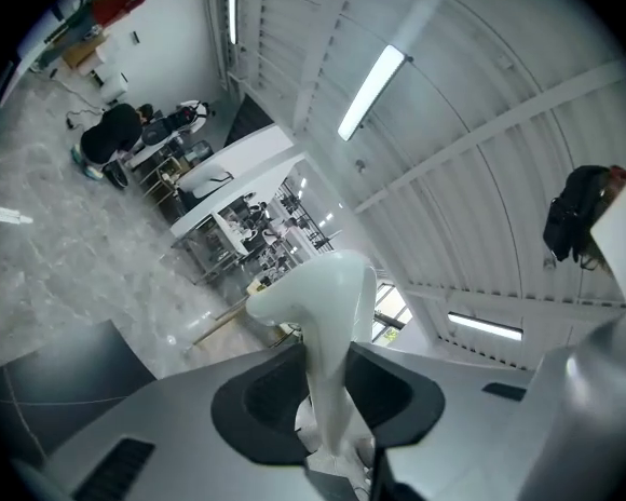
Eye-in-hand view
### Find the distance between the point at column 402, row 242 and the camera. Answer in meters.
2.552 meters.

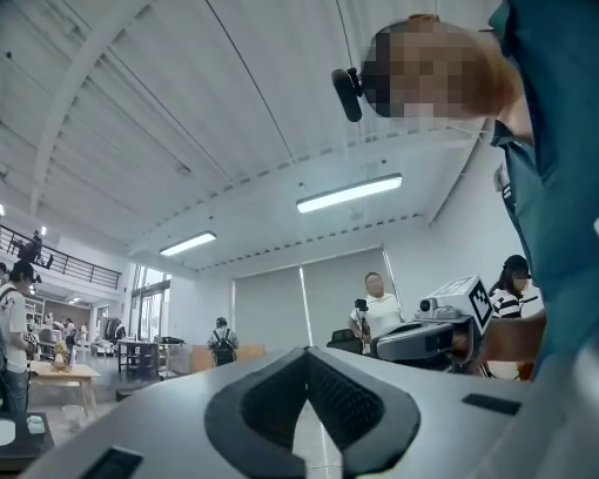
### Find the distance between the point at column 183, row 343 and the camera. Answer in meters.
3.325 meters.

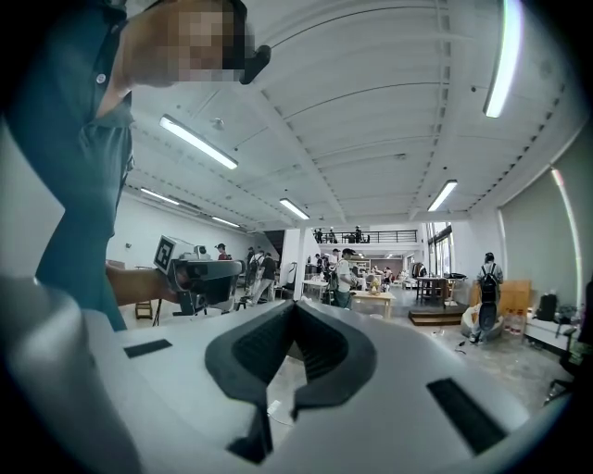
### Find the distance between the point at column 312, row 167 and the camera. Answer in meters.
2.096 meters.

